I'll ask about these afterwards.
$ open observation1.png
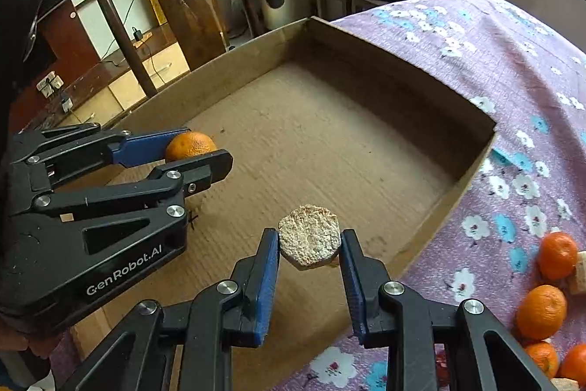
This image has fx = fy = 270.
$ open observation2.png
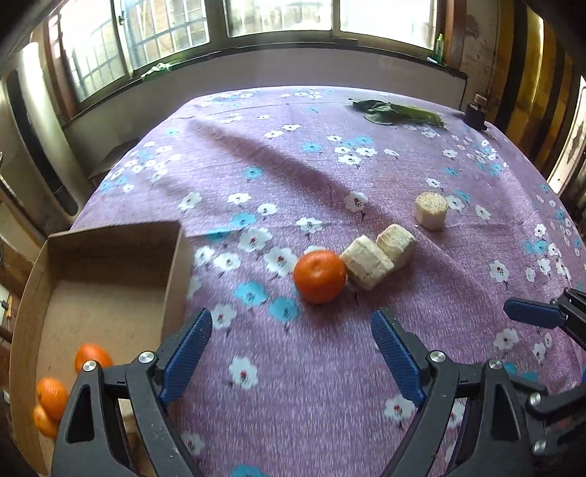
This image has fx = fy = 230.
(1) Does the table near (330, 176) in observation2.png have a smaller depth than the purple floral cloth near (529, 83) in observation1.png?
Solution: Yes
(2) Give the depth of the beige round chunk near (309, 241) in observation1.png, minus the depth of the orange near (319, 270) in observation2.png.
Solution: -0.020 m
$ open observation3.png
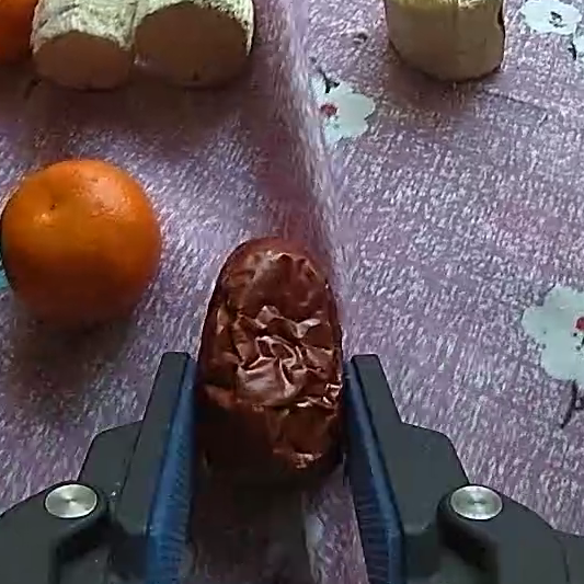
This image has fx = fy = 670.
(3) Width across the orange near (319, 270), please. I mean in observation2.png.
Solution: 0.034 m
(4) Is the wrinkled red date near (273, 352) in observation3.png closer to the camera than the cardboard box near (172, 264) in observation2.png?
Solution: Yes
